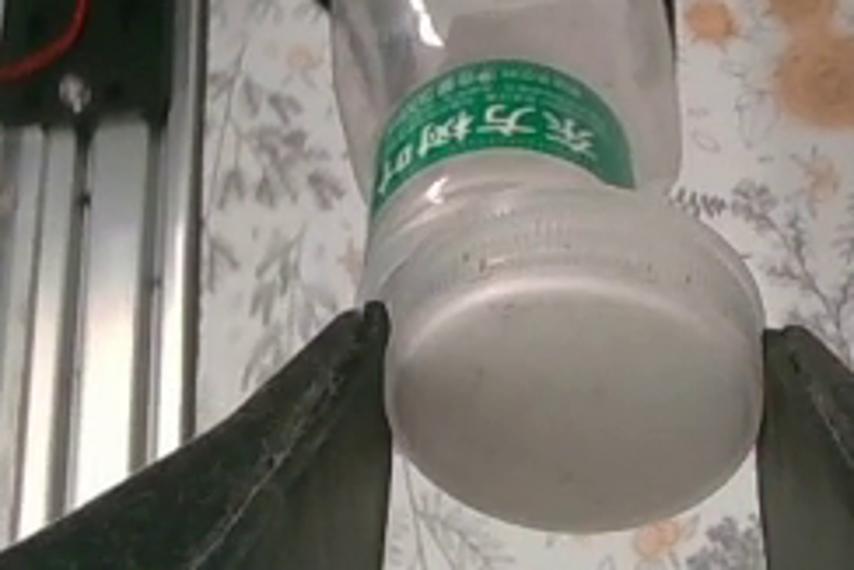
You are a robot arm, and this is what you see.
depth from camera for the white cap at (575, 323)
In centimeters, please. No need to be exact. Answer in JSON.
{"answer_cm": 13}
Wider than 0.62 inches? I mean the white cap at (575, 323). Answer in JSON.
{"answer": true}
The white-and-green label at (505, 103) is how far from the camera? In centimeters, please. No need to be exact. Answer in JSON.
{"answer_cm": 20}
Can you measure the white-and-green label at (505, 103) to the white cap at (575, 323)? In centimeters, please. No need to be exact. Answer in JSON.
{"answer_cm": 8}
